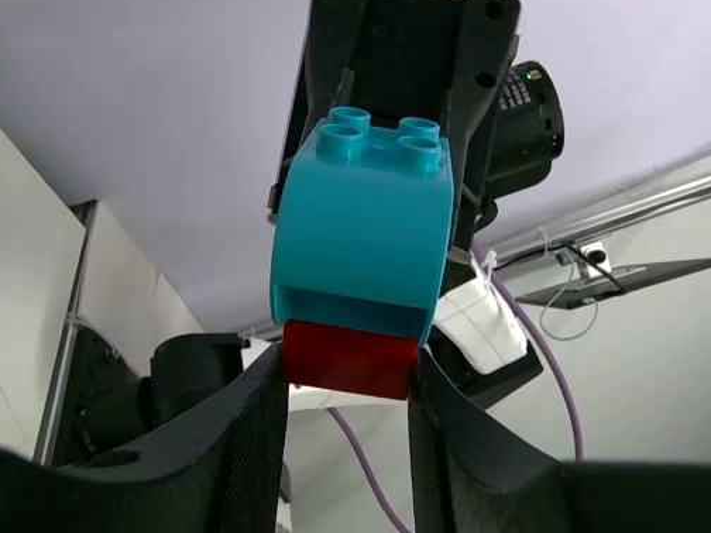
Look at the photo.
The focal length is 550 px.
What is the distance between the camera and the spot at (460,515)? 2.4 inches
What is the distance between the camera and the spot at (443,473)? 2.9 inches
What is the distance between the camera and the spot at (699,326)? 49.0 inches
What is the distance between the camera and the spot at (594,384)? 52.4 inches
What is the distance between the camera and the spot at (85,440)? 18.1 inches
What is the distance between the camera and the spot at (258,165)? 26.9 inches
